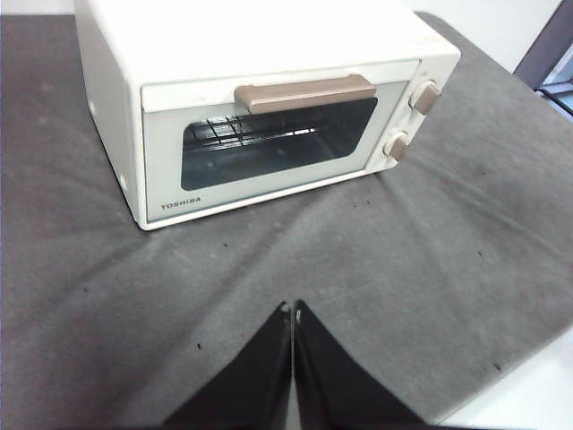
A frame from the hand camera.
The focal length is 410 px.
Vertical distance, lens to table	38 centimeters
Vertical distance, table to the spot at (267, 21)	20 centimeters
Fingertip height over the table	27 centimeters
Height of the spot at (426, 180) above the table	0 centimeters
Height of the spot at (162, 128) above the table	15 centimeters
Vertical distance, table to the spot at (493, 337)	0 centimeters
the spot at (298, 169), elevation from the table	5 centimeters
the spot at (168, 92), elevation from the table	18 centimeters
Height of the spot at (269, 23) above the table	20 centimeters
